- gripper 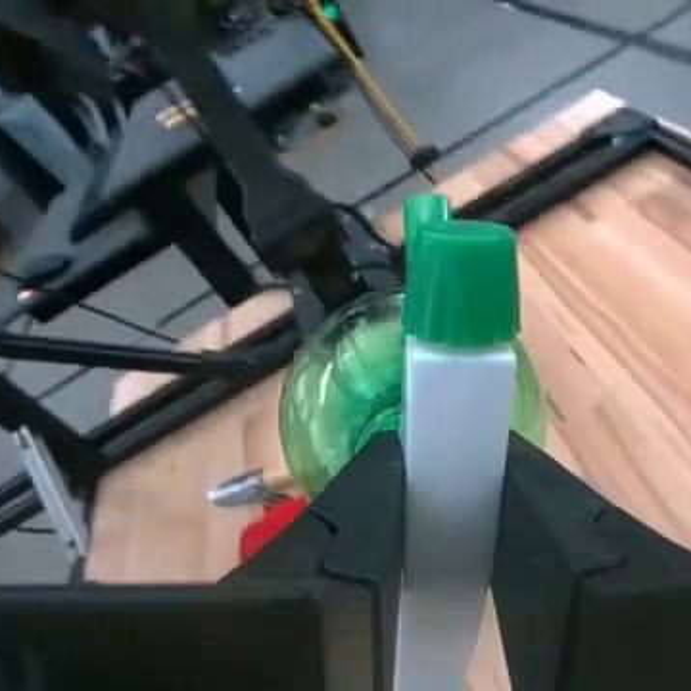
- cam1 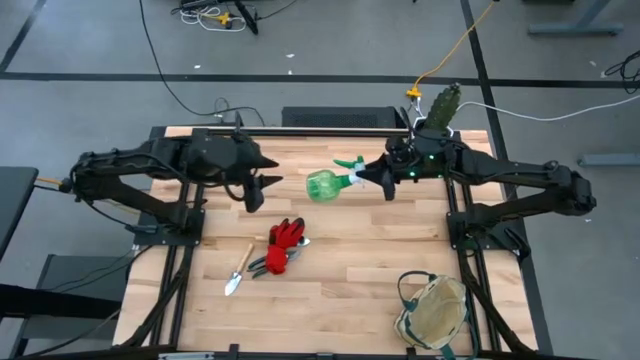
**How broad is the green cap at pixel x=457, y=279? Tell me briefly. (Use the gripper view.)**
15 mm wide.

